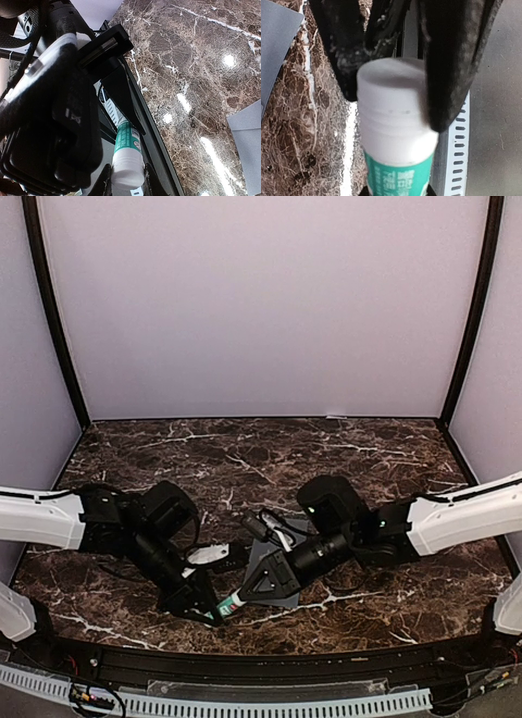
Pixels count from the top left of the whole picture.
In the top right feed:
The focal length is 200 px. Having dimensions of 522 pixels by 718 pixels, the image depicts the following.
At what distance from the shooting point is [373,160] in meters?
0.056

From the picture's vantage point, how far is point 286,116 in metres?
0.155

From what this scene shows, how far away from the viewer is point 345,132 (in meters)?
0.178

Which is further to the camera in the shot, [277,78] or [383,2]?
[277,78]

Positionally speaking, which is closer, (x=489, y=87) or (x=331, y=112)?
(x=331, y=112)

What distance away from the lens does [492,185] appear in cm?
26.2

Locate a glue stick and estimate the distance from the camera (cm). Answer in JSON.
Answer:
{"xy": [398, 182], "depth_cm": 5.6}

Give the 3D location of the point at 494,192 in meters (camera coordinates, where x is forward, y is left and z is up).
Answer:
(0.262, -0.157, -0.147)

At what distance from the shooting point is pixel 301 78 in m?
0.165

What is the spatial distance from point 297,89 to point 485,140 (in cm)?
24.4

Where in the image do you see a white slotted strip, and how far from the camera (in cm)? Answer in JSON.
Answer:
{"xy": [459, 144], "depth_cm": 23.8}

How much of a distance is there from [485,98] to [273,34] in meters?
0.276

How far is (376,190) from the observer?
2.47 inches

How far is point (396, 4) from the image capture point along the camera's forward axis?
0.062 metres

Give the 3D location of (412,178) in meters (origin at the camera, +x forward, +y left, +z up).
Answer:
(0.056, -0.006, -0.023)

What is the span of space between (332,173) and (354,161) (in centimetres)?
2.4

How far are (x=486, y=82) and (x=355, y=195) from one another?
23.4cm

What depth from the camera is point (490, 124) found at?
0.273 metres

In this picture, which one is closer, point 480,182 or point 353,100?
point 353,100
